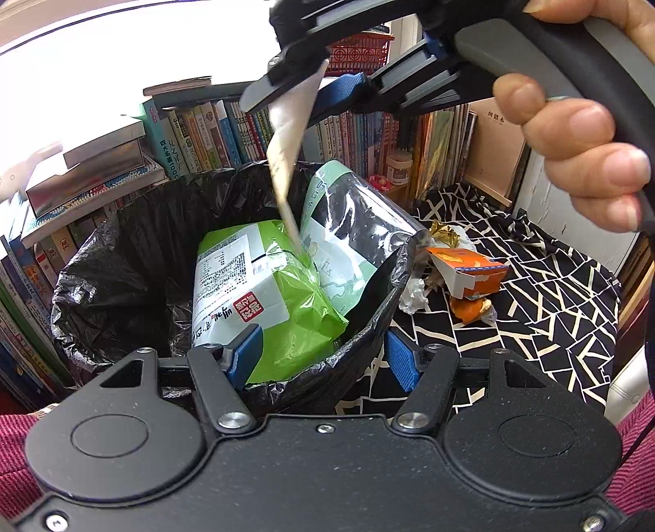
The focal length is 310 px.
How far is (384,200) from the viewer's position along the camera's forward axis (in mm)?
256

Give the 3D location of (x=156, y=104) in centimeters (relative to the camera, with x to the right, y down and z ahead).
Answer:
(-19.7, -18.0, 28.9)

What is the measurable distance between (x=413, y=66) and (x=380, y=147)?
0.507 meters

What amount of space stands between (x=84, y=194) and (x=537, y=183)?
84.7cm

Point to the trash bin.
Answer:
(369, 327)

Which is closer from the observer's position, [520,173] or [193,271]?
[193,271]

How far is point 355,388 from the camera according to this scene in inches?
13.28

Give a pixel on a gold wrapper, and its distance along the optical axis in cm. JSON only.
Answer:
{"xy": [444, 233], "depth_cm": 58.3}

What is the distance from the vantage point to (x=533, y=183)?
59.6 centimetres

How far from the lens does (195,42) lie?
0.446 m

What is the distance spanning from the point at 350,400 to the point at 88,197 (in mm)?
376

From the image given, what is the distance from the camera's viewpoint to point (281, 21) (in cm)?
9.1

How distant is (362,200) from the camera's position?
0.876 feet

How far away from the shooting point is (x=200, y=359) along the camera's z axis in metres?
0.087

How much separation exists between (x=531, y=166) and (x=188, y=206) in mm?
719

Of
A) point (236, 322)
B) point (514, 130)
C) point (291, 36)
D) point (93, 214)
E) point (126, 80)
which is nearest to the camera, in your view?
point (291, 36)

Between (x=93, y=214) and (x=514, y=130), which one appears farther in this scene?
(x=514, y=130)

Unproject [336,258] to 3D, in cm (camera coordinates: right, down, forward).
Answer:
(1.1, 0.0, 27.4)

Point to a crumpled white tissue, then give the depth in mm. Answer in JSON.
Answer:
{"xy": [414, 295], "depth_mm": 436}

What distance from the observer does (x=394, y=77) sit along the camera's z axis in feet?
0.438

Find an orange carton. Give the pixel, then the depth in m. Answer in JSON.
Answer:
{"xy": [471, 270], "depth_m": 0.413}
